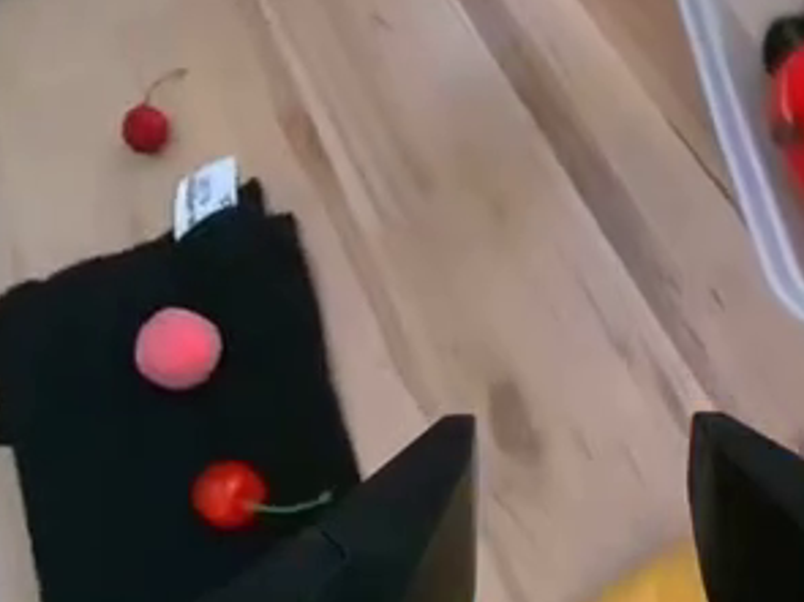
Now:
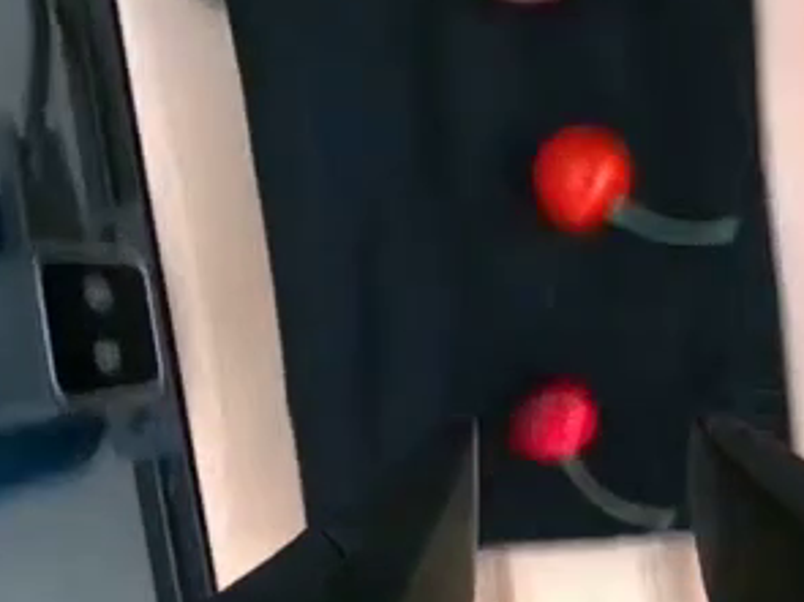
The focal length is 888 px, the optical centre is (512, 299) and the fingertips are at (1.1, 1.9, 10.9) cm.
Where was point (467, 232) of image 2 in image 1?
[160, 550]
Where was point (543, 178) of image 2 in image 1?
[199, 500]
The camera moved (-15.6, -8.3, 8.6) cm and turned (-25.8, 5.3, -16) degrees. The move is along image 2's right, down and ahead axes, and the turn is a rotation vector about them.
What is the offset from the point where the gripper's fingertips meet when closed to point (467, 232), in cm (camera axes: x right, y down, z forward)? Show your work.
In image 1: (160, 550)
Lens distortion: small
Without the rotation = (160, 550) rotated by (25.8, -5.3, 16) degrees = (59, 25)
Shift in x = 59 - 467 = -408 px
Pixels from centre = 59 - 512 = -453 px
Depth = (focal length · move right - pixels from centre · move ahead) / shift = (888 · (-15.6) - (-453) · 8.6) / (-408) = (-13852.8 - (-3895.8)) / (-408) = -9957 / (-408) = 24.4 cm
Right of the camera = (x - centre x) · depth / focal length = (467 - 512) · 24.4 / 888 = -1.2 cm
Down from the camera = (y - centre y) · depth / focal length = (232 - 299) · 24.4 / 888 = -1.8 cm
Offset = (right, down, depth) - fingertips = (-1.2, -1.8, 24.4) - (1.1, 1.9, 10.9) = (-2.3, -3.7, 13.5) cm
Is that point where the fingertips would close? no
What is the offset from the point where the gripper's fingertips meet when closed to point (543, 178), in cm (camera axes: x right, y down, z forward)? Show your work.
In image 1: (199, 500)
Lens distortion: small
Without the rotation = (199, 500) rotated by (25.8, -5.3, 16) degrees = (106, -16)
Shift in x = 106 - 543 = -437 px
Pixels from centre = 106 - 512 = -406 px
Depth = (focal length · move right - pixels from centre · move ahead) / shift = (888 · (-15.6) - (-406) · 8.6) / (-437) = (-13852.8 - (-3491.6)) / (-437) = -10361.2 / (-437) = 23.7 cm
Right of the camera = (x - centre x) · depth / focal length = (543 - 512) · 23.7 / 888 = 0.8 cm
Down from the camera = (y - centre y) · depth / focal length = (178 - 299) · 23.7 / 888 = -3.2 cm
Offset = (right, down, depth) - fingertips = (0.8, -3.2, 23.7) - (1.1, 1.9, 10.9) = (-0.3, -5.1, 12.8) cm
Is that point where the fingertips would close? no
